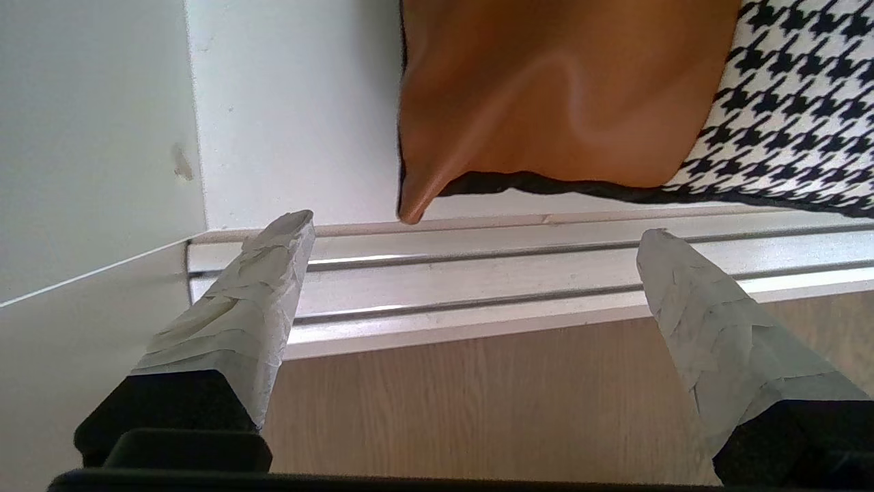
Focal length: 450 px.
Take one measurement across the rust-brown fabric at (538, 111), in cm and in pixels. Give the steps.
Physical size ≈ 19.2 cm
Opposite edges: (400, 111), (708, 111)
Size in the image = 708 - 400 = 308 px
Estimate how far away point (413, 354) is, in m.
0.438
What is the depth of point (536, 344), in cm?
47.3
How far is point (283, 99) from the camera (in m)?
0.312
